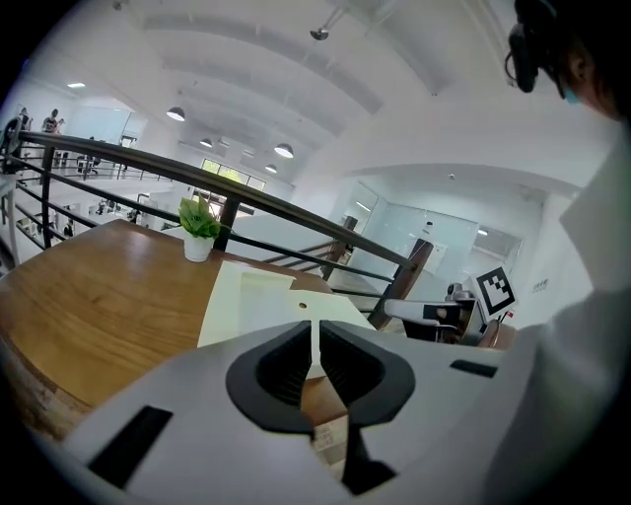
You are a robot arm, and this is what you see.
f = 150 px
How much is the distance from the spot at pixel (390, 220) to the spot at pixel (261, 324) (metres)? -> The real-world distance between the spot at pixel (390, 220) and the spot at pixel (261, 324) is approximately 4.28 m.
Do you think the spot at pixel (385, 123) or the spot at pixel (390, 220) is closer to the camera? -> Between the spot at pixel (385, 123) and the spot at pixel (390, 220), the one that comes first in depth is the spot at pixel (385, 123).
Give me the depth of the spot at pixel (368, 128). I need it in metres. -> The distance from the camera to the spot at pixel (368, 128) is 2.49 m.
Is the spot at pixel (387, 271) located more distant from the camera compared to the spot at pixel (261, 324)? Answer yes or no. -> yes
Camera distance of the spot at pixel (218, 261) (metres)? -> The camera sees the spot at pixel (218, 261) at a depth of 0.48 m.
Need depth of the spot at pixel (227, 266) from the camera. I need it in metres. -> The camera sees the spot at pixel (227, 266) at a depth of 0.38 m.
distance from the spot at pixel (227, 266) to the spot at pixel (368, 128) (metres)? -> The segment joining the spot at pixel (227, 266) and the spot at pixel (368, 128) has a length of 3.60 m.
